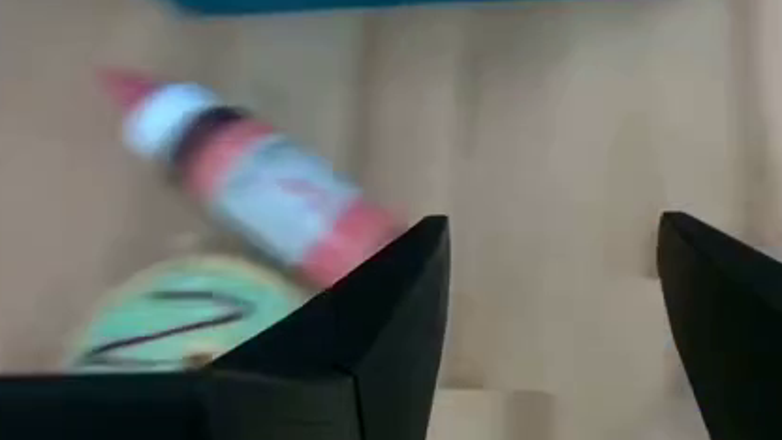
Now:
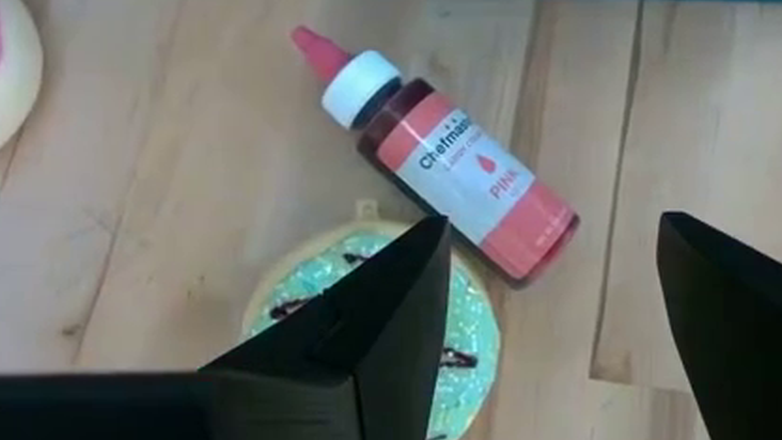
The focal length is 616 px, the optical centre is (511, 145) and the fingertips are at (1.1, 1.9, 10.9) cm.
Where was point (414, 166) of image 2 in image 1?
[228, 194]
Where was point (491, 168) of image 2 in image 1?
[303, 188]
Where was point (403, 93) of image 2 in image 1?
[209, 123]
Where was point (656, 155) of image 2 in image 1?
[496, 155]
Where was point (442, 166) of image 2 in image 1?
[256, 192]
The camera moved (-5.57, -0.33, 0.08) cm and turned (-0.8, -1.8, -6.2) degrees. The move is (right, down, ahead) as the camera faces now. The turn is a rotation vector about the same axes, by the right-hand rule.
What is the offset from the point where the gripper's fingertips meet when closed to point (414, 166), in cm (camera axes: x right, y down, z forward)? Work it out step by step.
Match in image 1: (228, 194)
Lens distortion: small
Without the rotation = (228, 194) rotated by (0.8, 1.8, 6.2) degrees = (248, 155)
Parallax in x = 248 - 414 = -166 px
Pixels from centre = 248 - 511 = -263 px
Depth = (focal length × move right - pixels from centre × move ahead) / parallax = (616 × (-5.57) - (-263) × 0.08) / (-166) = (-3431.12 - (-21.04)) / (-166) = -3410.08 / (-166) = 20.5 cm
Right of the camera = (x - centre x) × depth / focal length = (414 - 511) × 20.5 / 616 = -3.2 cm
Down from the camera = (y - centre y) × depth / focal length = (166 - 145) × 20.5 / 616 = 0.7 cm
From the fingertips = (right, down, depth) - fingertips = (-3.2, 0.7, 20.5) - (1.1, 1.9, 10.9) = (-4.3, -1.2, 9.6) cm
If I closed now, would that point be between the fingertips? no
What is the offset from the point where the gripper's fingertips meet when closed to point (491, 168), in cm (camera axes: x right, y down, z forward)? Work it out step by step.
Match in image 1: (303, 188)
Lens distortion: small
Without the rotation = (303, 188) rotated by (0.8, 1.8, 6.2) degrees = (322, 158)
Parallax in x = 322 - 491 = -169 px
Pixels from centre = 322 - 511 = -189 px
Depth = (focal length × move right - pixels from centre × move ahead) / parallax = (616 × (-5.57) - (-189) × 0.08) / (-169) = (-3431.12 - (-15.12)) / (-169) = -3416 / (-169) = 20.2 cm
Right of the camera = (x - centre x) × depth / focal length = (491 - 511) × 20.2 / 616 = -0.7 cm
Down from the camera = (y - centre y) × depth / focal length = (168 - 145) × 20.2 / 616 = 0.8 cm
From the fingertips = (right, down, depth) - fingertips = (-0.7, 0.8, 20.2) - (1.1, 1.9, 10.9) = (-1.8, -1.1, 9.3) cm
If I closed now, would that point be between the fingertips? no
